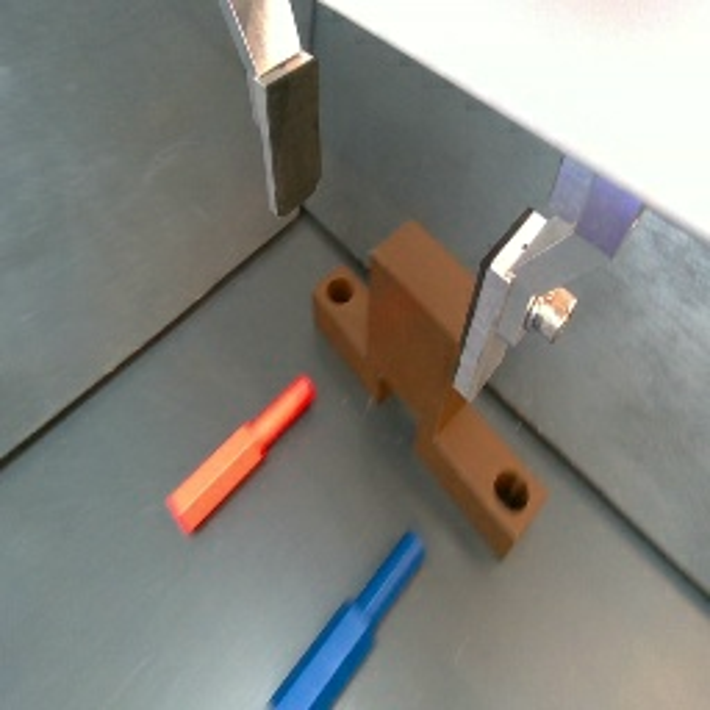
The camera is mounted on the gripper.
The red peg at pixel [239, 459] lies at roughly 10 inches from the camera.
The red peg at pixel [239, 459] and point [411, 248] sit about 5 inches from each other.
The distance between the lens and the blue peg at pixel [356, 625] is 9 inches.
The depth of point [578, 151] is 3 inches.
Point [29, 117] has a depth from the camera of 11 inches.
